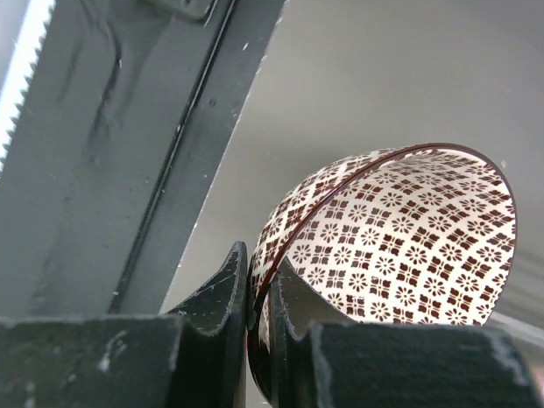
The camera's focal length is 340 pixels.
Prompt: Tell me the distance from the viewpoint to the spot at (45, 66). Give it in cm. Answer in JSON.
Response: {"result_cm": 25.4}

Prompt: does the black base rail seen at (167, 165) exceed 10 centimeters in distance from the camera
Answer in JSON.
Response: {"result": true}

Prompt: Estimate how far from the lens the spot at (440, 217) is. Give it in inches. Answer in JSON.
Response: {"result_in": 6.5}

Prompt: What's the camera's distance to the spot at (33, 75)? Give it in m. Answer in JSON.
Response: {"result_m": 0.254}

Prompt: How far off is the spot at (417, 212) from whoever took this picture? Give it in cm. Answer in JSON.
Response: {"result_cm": 16.8}

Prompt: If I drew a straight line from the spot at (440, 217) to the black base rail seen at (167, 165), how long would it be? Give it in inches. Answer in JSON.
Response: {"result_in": 8.3}

